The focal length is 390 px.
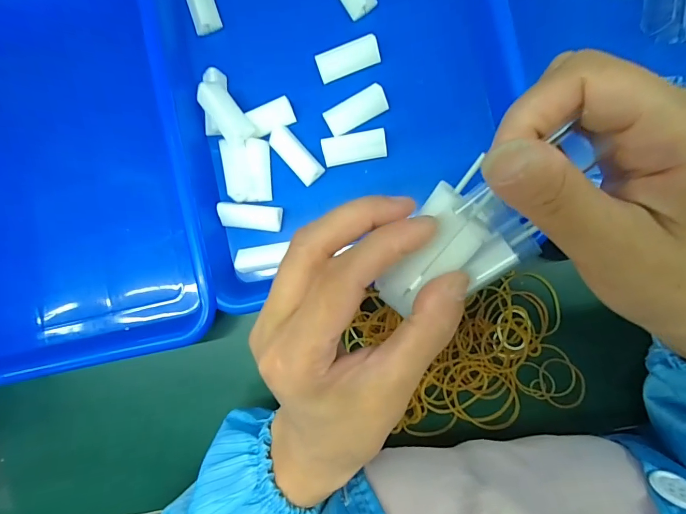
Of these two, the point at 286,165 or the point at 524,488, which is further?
the point at 286,165

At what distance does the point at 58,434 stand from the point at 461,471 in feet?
1.120

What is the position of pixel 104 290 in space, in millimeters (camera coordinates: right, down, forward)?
(-269, 38, 441)

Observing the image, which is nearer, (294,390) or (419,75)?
(294,390)

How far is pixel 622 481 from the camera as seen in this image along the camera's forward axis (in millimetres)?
191

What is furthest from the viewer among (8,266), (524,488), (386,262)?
(8,266)

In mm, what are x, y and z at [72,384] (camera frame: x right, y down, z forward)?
(-246, 116, 356)

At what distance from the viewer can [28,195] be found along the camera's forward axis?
1.254 ft

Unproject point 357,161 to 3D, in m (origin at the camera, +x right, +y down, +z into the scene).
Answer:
(0.011, -0.071, 0.290)

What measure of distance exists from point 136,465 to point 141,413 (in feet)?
0.159

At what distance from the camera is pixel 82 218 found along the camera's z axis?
0.428 m

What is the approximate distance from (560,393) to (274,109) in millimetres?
289

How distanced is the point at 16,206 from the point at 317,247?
1.241 ft

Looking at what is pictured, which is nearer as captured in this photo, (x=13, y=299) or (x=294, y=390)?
(x=294, y=390)

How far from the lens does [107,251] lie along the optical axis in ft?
1.466

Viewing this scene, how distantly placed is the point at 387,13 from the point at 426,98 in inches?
2.87

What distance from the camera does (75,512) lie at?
0.342m

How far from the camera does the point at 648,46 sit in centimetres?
27.7

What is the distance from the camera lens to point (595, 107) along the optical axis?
0.123 m

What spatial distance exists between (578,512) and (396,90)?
0.891ft

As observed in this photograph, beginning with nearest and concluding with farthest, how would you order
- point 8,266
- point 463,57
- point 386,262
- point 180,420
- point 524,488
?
point 386,262 → point 524,488 → point 463,57 → point 8,266 → point 180,420

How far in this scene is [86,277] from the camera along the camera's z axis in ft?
1.406

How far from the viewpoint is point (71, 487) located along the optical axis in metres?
0.341
